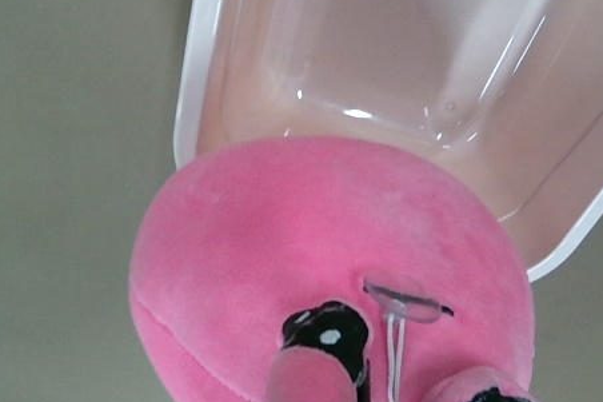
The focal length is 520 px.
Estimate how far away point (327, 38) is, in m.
0.370
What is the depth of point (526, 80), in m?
0.385
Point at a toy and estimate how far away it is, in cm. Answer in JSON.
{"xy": [302, 267], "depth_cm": 19.9}
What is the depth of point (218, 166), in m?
0.226
